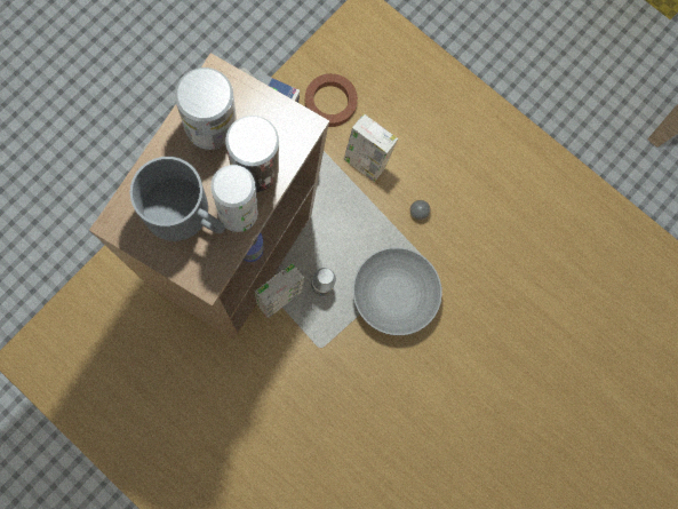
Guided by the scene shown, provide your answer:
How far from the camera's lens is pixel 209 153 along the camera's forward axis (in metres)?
1.013

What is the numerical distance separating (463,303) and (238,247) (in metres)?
0.688

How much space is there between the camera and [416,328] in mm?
1474

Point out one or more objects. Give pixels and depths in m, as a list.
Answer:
- ball (420,209): 1.532 m
- can (255,149): 0.892 m
- box (369,148): 1.433 m

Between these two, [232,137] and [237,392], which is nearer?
[232,137]

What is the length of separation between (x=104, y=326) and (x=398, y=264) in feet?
2.022

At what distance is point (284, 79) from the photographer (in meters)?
1.611

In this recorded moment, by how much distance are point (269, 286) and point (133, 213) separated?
395 mm

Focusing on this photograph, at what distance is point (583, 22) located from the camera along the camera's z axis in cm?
248.4

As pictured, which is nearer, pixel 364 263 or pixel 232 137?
pixel 232 137

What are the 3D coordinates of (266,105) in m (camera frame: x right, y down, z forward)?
(-0.102, -0.211, 1.034)

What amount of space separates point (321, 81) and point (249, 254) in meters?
0.562

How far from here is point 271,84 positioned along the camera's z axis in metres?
1.535

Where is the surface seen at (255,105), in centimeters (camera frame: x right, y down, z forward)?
(-11.8, -21.1, 103.2)

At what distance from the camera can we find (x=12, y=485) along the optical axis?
6.694 ft

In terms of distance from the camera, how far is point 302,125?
3.387 feet

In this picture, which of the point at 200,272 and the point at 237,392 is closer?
the point at 200,272

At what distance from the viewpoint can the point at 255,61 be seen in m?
2.362
